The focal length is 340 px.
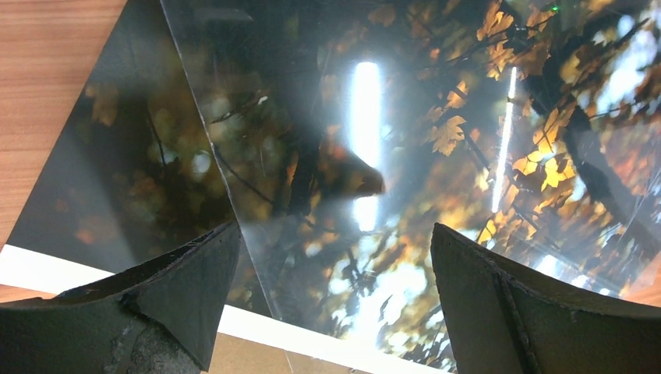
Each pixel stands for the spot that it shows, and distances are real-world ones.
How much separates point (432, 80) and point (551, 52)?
70 mm

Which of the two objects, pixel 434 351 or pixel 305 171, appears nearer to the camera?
pixel 305 171

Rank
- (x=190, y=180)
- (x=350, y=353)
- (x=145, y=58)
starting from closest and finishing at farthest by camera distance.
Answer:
(x=145, y=58) → (x=190, y=180) → (x=350, y=353)

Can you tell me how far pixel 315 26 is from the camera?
13.3 cm

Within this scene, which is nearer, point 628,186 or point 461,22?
point 461,22

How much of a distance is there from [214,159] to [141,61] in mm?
43

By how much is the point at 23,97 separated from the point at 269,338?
150 millimetres

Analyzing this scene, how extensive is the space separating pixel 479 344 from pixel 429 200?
0.093m

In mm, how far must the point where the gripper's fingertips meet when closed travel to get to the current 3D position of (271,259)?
39

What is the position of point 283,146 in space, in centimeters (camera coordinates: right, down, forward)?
(-2.3, -1.9, 14.7)

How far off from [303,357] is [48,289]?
129mm

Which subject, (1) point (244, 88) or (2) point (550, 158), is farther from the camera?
(2) point (550, 158)

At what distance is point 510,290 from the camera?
0.273 feet

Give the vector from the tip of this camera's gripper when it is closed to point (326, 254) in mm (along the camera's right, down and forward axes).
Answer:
(-4, 16, 25)

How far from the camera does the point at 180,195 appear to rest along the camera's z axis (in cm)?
14.0

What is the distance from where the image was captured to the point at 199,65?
0.125 m

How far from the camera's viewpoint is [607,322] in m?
0.054

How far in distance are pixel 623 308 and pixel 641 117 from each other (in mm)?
208

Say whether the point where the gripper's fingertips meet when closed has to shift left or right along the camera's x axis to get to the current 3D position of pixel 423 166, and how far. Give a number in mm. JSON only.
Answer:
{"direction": "right", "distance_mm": 46}

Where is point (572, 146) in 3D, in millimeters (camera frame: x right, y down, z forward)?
(141, -27, 199)

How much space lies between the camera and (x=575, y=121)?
193mm

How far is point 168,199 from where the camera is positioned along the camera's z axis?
139 mm

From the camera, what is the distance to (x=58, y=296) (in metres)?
0.072

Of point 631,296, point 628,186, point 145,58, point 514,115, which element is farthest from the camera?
point 631,296

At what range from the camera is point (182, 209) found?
0.467 ft

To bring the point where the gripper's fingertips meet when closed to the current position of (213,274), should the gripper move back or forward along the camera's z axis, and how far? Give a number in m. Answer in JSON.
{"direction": "back", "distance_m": 0.031}

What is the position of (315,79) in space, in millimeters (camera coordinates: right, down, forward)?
(-9, -46, 141)
